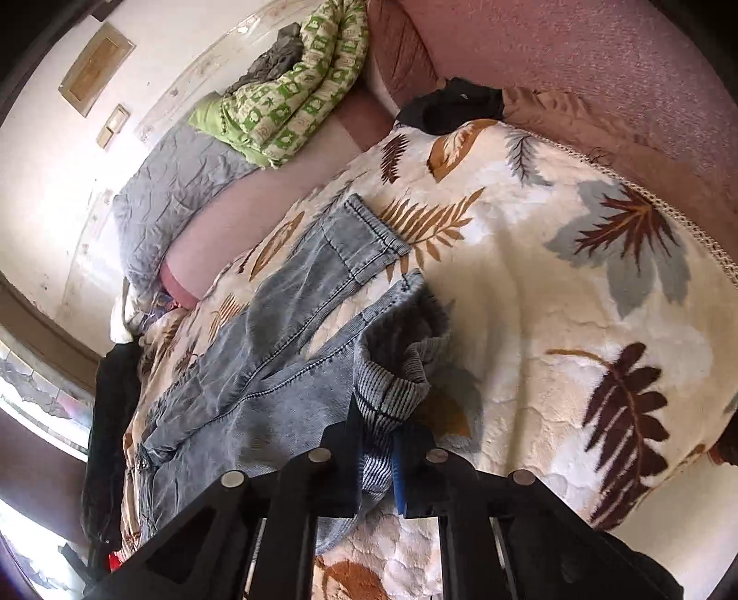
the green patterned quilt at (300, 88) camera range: 38 centimeters.
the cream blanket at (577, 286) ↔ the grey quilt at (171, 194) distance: 79 centimeters.
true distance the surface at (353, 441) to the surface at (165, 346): 80 centimeters.
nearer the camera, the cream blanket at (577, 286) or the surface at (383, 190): The cream blanket at (577, 286).
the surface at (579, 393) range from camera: 12 centimeters.
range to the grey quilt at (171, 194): 51 centimeters.
